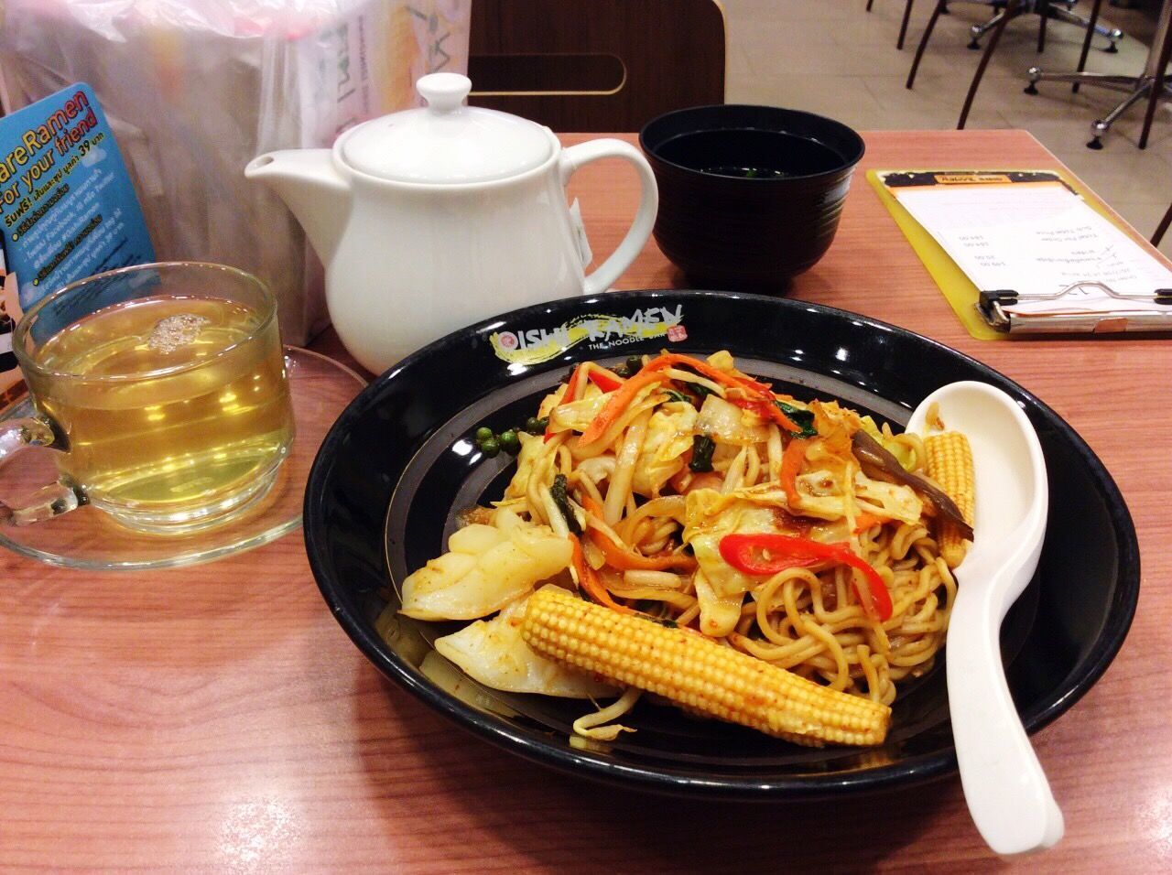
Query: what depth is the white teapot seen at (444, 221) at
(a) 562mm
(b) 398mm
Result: b
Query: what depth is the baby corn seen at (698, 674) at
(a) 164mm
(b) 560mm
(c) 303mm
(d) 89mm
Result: c
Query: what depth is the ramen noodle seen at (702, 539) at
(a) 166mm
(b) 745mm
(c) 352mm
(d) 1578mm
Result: c
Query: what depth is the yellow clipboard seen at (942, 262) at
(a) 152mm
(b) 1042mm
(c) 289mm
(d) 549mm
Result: d
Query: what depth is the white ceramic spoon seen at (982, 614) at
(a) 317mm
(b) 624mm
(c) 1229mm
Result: a
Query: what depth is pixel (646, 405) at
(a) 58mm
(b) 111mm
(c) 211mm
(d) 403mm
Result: d
